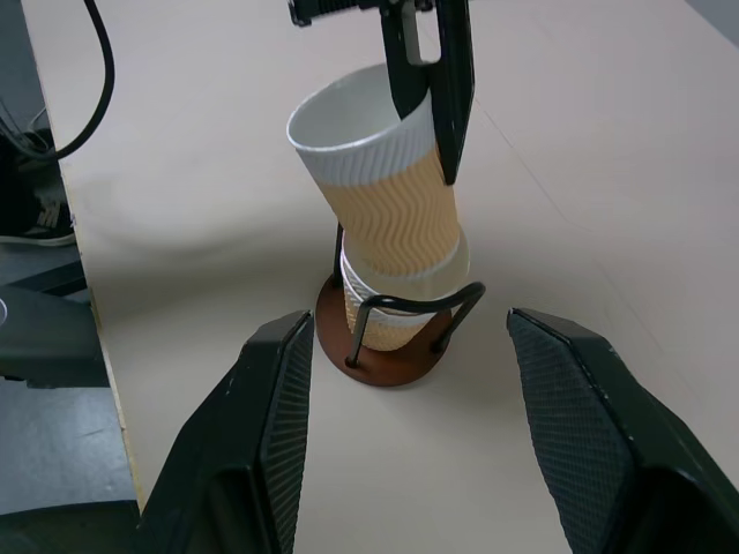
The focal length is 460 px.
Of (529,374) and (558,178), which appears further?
(558,178)

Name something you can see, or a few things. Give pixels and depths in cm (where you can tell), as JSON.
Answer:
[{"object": "stacked cups", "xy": [393, 334], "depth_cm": 27.6}, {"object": "wire cup holder", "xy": [389, 368]}, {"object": "paper cup", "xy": [388, 192], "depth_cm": 18.3}]

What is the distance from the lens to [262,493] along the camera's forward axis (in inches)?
2.39

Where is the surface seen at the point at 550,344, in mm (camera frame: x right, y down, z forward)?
(34, 12, 83)

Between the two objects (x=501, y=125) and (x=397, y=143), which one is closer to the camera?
(x=397, y=143)

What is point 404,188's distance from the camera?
0.183 meters

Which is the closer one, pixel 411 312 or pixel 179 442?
pixel 179 442

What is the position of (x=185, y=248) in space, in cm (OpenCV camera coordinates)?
(-14.5, -2.3, 37.0)

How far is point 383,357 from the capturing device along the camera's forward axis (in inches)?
12.57

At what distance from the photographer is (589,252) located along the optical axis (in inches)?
15.24

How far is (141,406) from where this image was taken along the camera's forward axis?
0.322m

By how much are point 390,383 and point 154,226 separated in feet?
0.773

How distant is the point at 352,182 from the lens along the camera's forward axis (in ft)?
0.585

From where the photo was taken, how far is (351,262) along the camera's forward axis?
0.238 metres

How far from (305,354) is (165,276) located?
0.308 metres

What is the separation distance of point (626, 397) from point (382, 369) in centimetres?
25.6

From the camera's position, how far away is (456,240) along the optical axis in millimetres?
231
